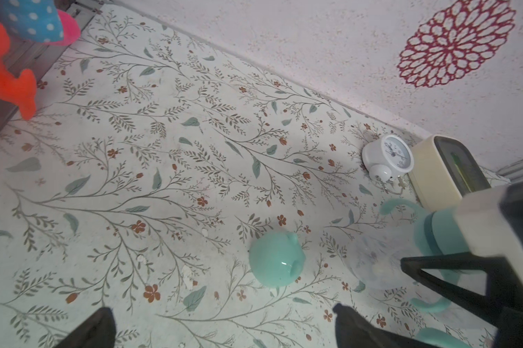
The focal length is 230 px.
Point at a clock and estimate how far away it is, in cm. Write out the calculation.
Location: (386, 153)
Edges: (366, 167), (409, 147)
Apparent span = √((409 - 366)² + (167 - 147)²) = 47 px
Physical span ≈ 9.7 cm
Distance = focal length · physical span / apparent span = 230 · 9.7 / 47 = 47.5 cm
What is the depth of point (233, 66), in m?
0.474
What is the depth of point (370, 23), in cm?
45.1
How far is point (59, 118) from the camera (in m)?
0.317
